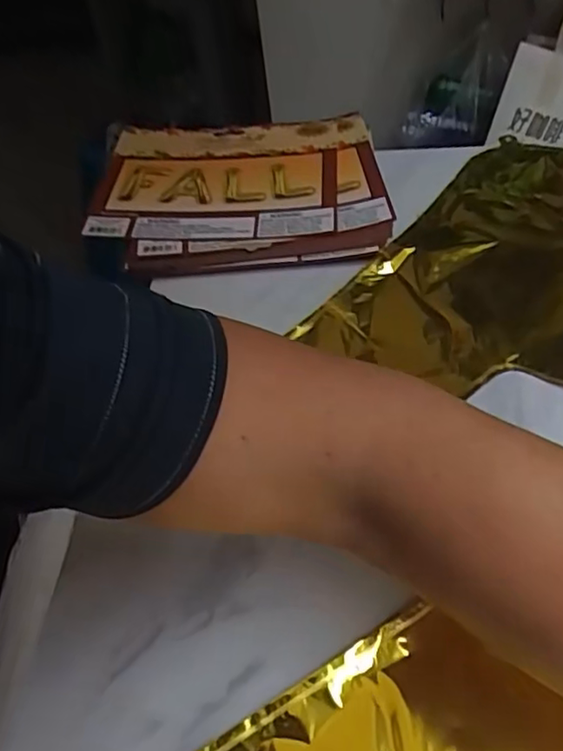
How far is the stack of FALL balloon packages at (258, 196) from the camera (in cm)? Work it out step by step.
Edges: (82, 228), (394, 210)
True size ≈ 25.1 cm
Size in the image = √((394 − 82)² + (228 − 210)²) = 313 px
Focal length ≈ 610 px
Depth = focal length × true size ÷ size in the image = 610 × 25.1 ÷ 313 = 48.9 cm
